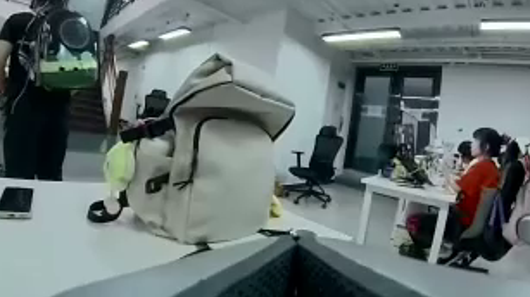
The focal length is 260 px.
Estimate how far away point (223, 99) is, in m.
0.50
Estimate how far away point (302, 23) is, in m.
4.12
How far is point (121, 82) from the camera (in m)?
4.60
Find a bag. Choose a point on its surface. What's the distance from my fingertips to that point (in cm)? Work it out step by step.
Where the fingertips would meet: at (311, 232), depth ≈ 11.0 cm
Bag: at (204, 159), depth ≈ 49.2 cm
Forward = object depth − fingertip depth = 49.2 − 11.0 = 38.2 cm
Right of the fingertips ≈ -18.1 cm
Down from the fingertips ≈ 3.9 cm
Distance = √(forward² + right² + down²) = √(38.2² + (-18.1)² + 3.9²) = 42.5 cm
